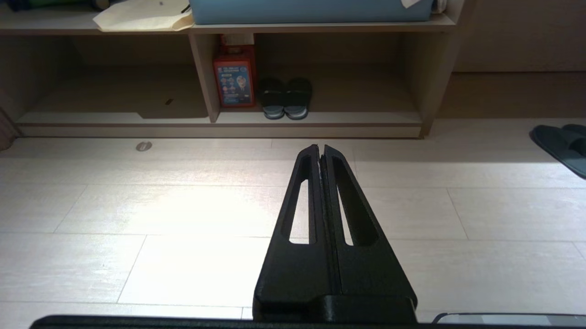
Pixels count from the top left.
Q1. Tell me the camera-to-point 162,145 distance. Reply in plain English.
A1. Around 115.9 centimetres.

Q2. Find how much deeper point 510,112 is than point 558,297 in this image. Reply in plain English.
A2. 54.7 centimetres more distance.

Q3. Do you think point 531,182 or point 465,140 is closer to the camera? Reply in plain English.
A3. Closer: point 531,182

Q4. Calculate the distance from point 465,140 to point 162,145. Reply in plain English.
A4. Somewhere around 117.6 centimetres.

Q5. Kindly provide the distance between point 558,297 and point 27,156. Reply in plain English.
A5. It comes to 175.0 centimetres.

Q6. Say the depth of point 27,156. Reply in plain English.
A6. Looks like 112.8 centimetres.

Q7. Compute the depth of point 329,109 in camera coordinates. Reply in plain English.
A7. Point 329,109 sits about 118.2 centimetres away.

